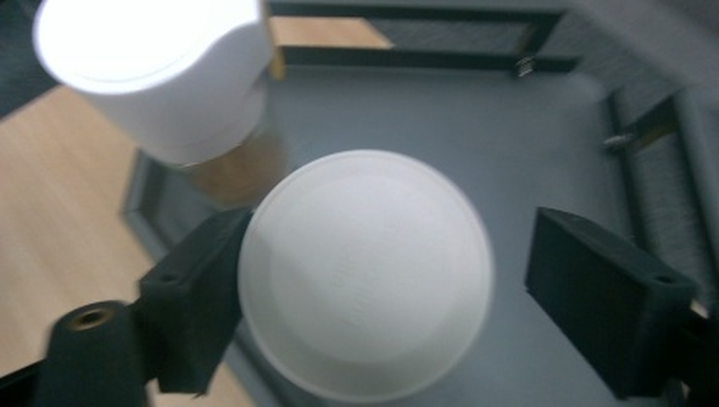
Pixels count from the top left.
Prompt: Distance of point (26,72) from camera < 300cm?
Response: Yes

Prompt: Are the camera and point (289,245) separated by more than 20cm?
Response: No

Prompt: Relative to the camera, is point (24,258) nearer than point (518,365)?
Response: No

